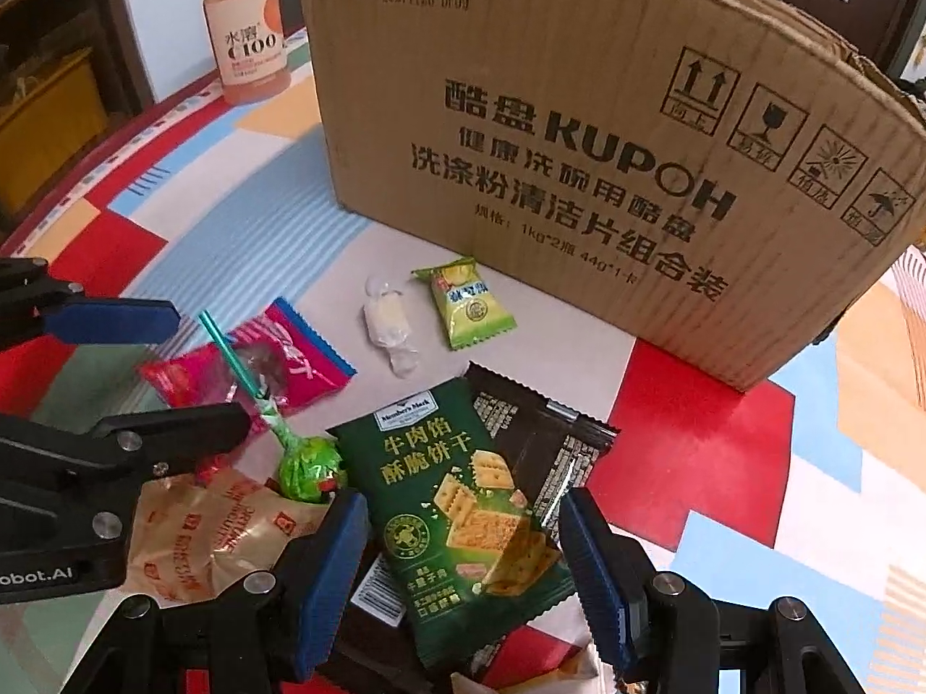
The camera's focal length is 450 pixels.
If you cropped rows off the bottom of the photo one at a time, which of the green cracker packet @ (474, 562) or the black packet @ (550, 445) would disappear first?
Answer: the green cracker packet
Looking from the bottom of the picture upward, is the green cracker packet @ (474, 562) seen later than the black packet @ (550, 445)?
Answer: no
